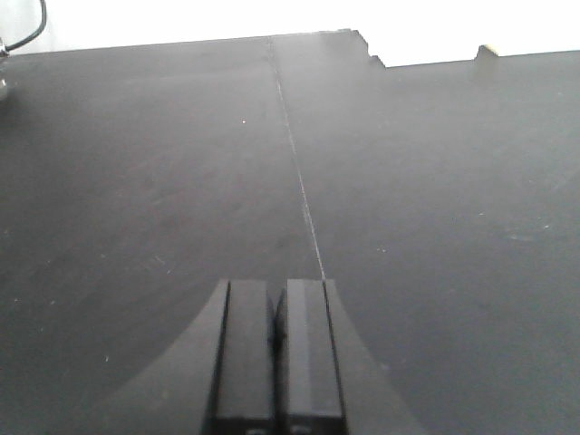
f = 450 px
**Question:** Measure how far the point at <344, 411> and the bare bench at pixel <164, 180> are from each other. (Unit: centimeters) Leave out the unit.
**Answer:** 37.4

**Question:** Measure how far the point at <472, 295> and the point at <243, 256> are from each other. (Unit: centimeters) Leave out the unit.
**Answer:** 15.6

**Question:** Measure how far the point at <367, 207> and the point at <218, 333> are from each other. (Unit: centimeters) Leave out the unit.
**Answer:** 29.0

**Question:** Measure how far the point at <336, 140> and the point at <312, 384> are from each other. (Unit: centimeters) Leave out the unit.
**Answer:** 40.2

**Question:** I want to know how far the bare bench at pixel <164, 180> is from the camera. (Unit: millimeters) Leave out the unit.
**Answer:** 421

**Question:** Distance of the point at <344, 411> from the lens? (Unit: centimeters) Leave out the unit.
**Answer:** 7.0

